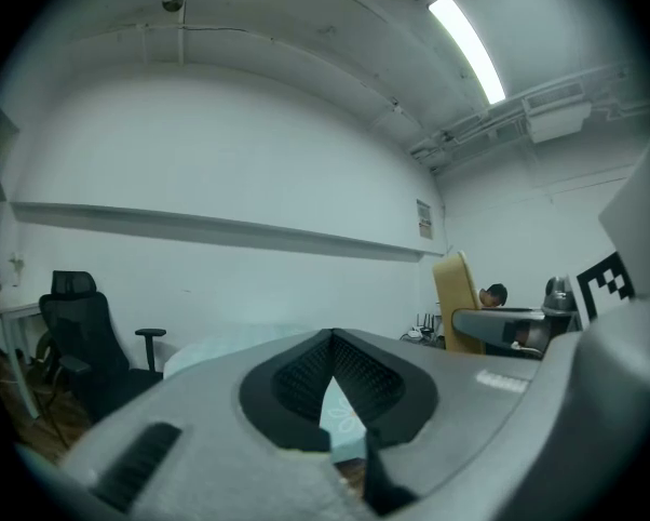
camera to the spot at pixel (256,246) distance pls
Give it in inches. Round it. 46 in.
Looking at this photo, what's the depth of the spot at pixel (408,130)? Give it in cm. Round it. 166 cm.
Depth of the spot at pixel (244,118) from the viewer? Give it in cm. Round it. 98 cm.
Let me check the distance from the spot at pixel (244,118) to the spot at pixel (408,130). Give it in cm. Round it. 199 cm.
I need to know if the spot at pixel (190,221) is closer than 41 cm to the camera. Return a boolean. False
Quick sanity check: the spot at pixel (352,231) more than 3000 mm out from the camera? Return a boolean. False
